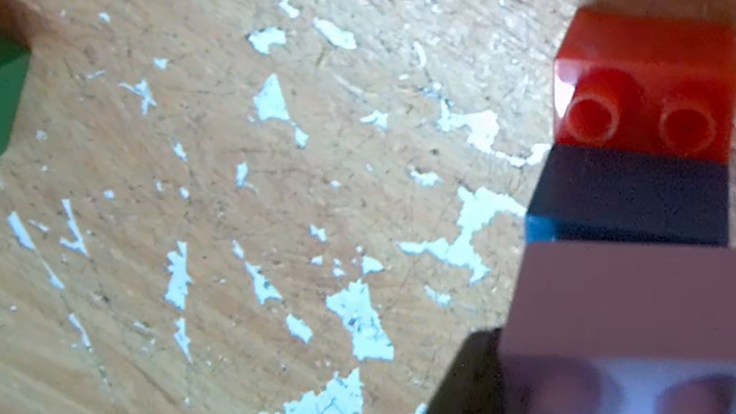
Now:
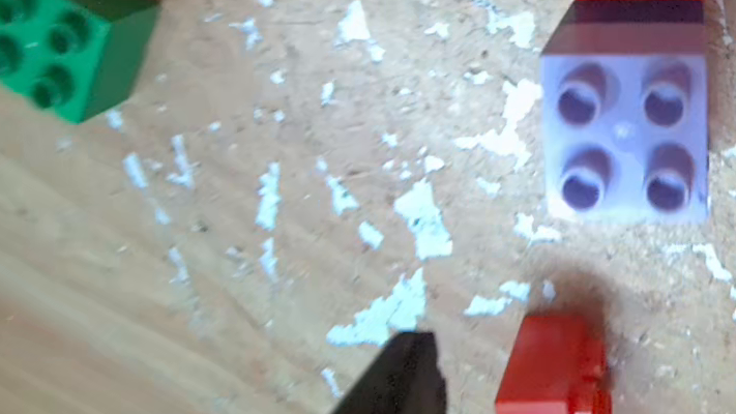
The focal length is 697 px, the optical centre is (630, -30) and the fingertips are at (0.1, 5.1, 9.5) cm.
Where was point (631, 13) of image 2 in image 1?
[632, 206]
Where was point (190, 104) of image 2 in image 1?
[77, 168]
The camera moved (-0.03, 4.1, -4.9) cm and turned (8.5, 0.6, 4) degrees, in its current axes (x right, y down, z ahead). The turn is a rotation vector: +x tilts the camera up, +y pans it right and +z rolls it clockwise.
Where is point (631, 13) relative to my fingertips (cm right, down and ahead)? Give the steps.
Same point in image 1: (632, 206)
Lens distortion: small
With the camera's turn undone = (632, 206) rotated by (-8.5, -0.6, -4) degrees = (646, 328)
Disparity in y = 328 - 13 = 315 px
Pixels from centre = 328 - (-30) = 358 px
Depth = (focal length * move down - pixels from centre * move ahead) / disparity = (697 * 4.1 - 358 * (-4.9)) / 315 = (2857.7 - (-1754.2)) / 315 = 4611.9 / 315 = 14.6 cm
Right of the camera = (x - centre x) * depth / focal length = (631 - 630) * 14.6 / 697 = 0.0 cm
Down from the camera = (y - centre y) * depth / focal length = (13 - (-30)) * 14.6 / 697 = 0.9 cm
From the fingertips = (right, down, depth) - fingertips = (0.0, 0.9, 14.6) - (0.1, 5.1, 9.5) = (-0.1, -4.2, 5.1) cm
Would the fingertips close on that exact spot? no
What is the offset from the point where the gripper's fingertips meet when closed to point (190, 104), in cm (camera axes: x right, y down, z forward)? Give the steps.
Same point in image 1: (77, 168)
Lens distortion: small
With the camera's turn undone = (77, 168) rotated by (-8.5, -0.6, -4) degrees = (51, 330)
Disparity in y = 330 - 104 = 226 px
Pixels from centre = 330 - (-30) = 360 px
Depth = (focal length * move down - pixels from centre * move ahead) / disparity = (697 * 4.1 - 360 * (-4.9)) / 226 = (2857.7 - (-1764)) / 226 = 4621.7 / 226 = 20.4 cm
Right of the camera ~ -12.9 cm
Down from the camera ~ 3.7 cm
From the fingertips = (right, down, depth) - fingertips = (-12.9, 3.7, 20.4) - (0.1, 5.1, 9.5) = (-13.0, -1.4, 10.9) cm
Would the fingertips close on that exact spot? no
